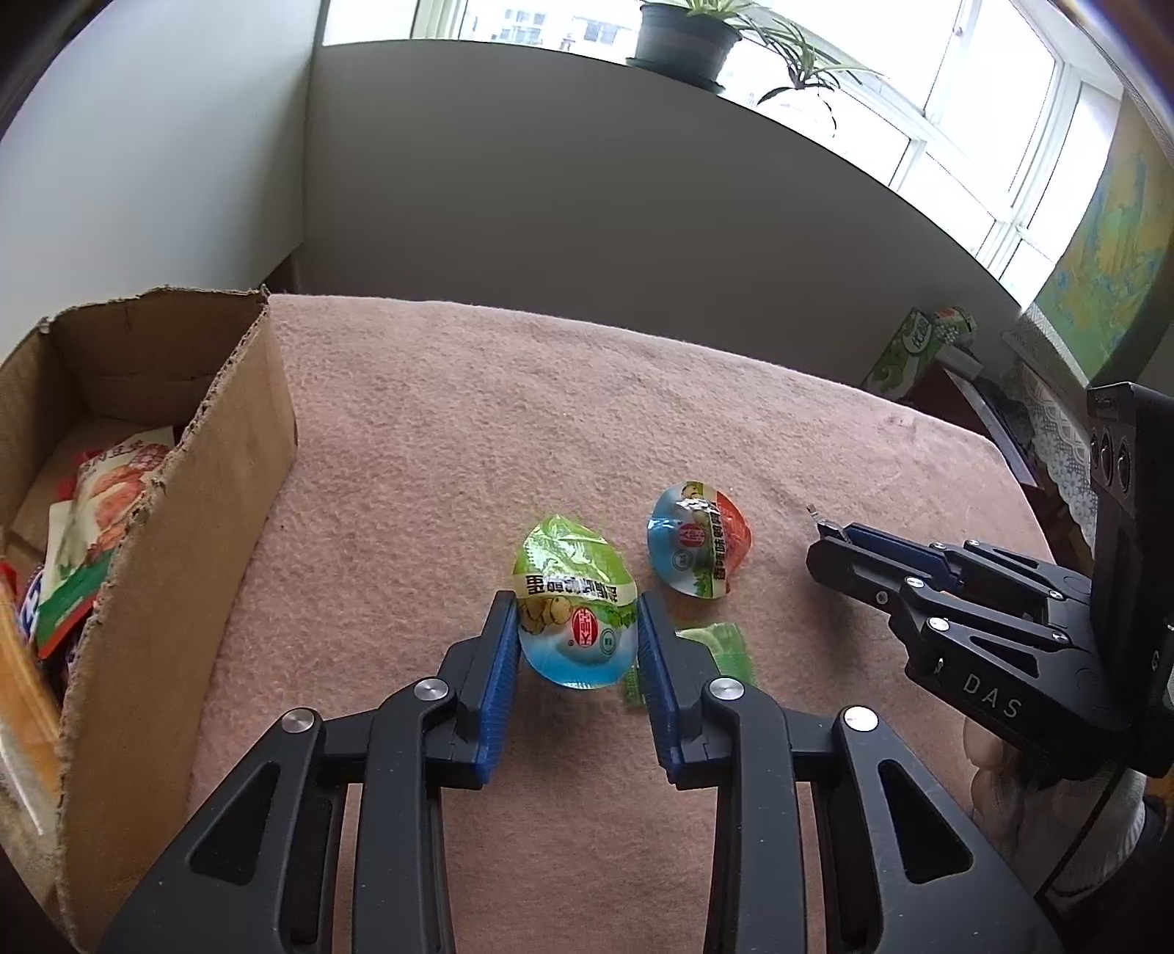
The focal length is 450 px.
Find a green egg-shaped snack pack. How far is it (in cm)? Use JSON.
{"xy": [572, 584], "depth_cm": 11.0}
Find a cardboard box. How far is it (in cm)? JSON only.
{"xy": [202, 521], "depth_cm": 8.1}
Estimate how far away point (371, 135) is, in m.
0.419
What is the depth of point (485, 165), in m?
0.485
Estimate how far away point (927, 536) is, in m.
0.211
